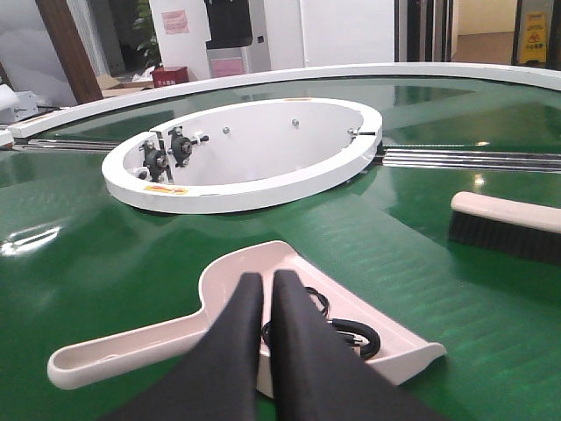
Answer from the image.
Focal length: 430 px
ok so pixel x=509, y=403 and pixel x=309, y=139, which one is further away from the camera in this shot
=> Pixel x=309, y=139
Find the real distance, not the image one, between pixel x=100, y=163 and pixel x=509, y=403. Give it in cm. A rough figure will do.
=> 91cm
hey which is further back, pixel x=486, y=229 or pixel x=100, y=163
=> Pixel x=100, y=163
Tell me the distance between the camera and pixel x=484, y=369. Give it in cm. A rough figure will do.
=> 36cm
What distance separates pixel x=203, y=194 from the camera? Give it in cm. A rough figure will do.
=> 67cm
What is the direct line distance between pixel x=309, y=139 and pixel x=203, y=194? Give it in cm. A rough figure will do.
=> 57cm
What's the range from the camera to pixel x=335, y=184? Give it in cm. A rough figure will do.
=> 72cm
